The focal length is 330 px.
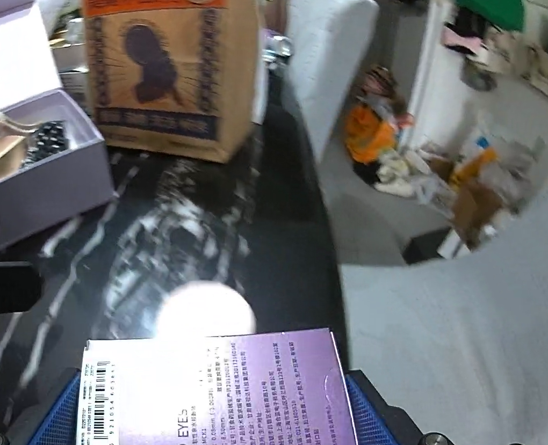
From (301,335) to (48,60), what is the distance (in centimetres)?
47.7

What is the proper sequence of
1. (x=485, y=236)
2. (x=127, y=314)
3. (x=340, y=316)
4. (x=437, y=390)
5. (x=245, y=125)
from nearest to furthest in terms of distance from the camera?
1. (x=127, y=314)
2. (x=340, y=316)
3. (x=245, y=125)
4. (x=437, y=390)
5. (x=485, y=236)

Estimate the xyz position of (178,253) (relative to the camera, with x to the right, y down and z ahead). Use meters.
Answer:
(-0.067, 0.021, 0.224)

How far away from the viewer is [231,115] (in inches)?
11.39

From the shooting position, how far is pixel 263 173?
1.039ft

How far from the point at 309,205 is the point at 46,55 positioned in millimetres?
413

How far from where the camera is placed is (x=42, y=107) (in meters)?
0.342

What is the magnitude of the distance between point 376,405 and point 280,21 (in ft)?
13.031

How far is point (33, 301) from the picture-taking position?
0.095m

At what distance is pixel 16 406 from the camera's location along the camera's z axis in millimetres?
119

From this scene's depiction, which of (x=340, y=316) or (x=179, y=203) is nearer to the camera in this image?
(x=340, y=316)

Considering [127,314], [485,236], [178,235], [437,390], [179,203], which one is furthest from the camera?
[485,236]

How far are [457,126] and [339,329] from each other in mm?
2047

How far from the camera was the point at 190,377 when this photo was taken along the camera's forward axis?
0.095 m

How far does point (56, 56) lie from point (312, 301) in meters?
0.494

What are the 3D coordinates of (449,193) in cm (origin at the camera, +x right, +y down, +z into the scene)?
(99.6, -19.7, 168.7)

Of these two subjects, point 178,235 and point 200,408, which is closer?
point 200,408

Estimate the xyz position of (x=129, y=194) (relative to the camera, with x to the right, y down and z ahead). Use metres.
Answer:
(-0.126, -0.028, 0.272)

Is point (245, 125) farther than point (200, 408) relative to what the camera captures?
Yes

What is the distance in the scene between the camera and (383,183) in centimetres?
171.7

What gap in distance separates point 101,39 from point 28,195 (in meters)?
0.169

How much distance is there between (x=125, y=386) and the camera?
3.45 inches

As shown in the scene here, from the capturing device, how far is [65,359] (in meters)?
0.149
